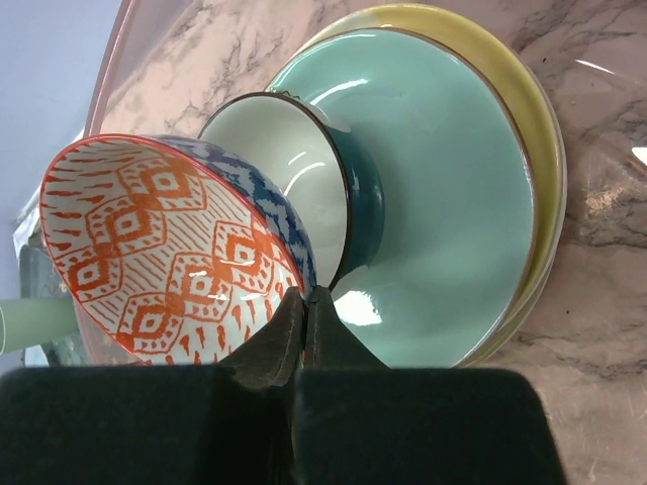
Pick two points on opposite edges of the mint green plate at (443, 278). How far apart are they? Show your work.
Physical span ≈ 17.2 cm
Edges: (368, 29), (468, 353)
Apparent span = √((468 - 368)² + (353 - 29)²) = 339 px
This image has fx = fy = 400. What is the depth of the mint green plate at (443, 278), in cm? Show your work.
Depth = focal length × physical span / apparent span = 400 × 17.2 / 339 = 20.3 cm
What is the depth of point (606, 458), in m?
0.222
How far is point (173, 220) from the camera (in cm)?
17.9
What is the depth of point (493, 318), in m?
0.183
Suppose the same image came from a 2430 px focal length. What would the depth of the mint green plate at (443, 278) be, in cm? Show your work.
Depth = focal length × physical span / apparent span = 2430 × 17.2 / 339 = 123.3 cm
